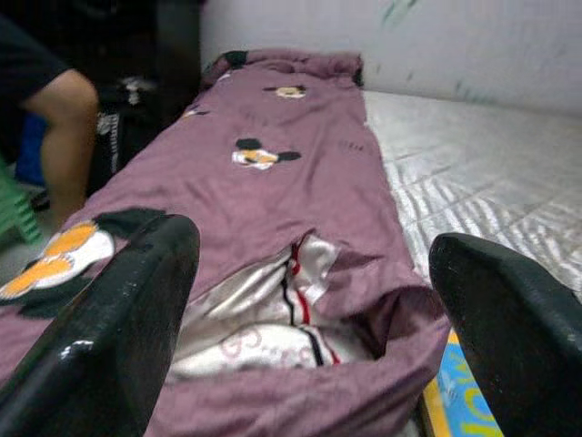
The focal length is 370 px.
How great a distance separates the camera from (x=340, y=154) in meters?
0.736

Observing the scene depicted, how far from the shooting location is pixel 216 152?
706 mm

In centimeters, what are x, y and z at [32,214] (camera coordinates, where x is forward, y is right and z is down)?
(100.1, -71.6, -0.9)

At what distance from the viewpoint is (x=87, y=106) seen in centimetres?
86.0

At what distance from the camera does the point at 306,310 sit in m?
0.347

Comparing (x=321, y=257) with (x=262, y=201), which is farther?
(x=262, y=201)

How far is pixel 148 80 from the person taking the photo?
108.6 centimetres

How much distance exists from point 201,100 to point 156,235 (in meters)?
1.000

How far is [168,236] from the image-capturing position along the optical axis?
84mm

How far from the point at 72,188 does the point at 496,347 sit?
1.053 m

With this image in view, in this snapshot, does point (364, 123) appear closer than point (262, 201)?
No

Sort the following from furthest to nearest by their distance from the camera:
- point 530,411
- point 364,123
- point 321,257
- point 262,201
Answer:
point 364,123
point 262,201
point 321,257
point 530,411

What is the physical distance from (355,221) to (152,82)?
0.866 meters

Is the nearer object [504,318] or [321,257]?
[504,318]

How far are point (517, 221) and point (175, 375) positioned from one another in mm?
604

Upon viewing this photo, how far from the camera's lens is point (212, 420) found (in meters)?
0.239

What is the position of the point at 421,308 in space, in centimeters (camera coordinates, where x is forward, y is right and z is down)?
(27.1, 9.5, 6.7)

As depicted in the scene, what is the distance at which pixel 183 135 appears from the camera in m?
0.769

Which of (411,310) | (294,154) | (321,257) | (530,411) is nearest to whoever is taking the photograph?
(530,411)

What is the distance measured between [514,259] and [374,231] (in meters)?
0.432

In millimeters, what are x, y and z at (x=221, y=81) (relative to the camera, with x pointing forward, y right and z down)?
(1163, -229, -432)

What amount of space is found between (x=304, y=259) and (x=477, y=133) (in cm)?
91.0

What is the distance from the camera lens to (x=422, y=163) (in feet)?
2.655
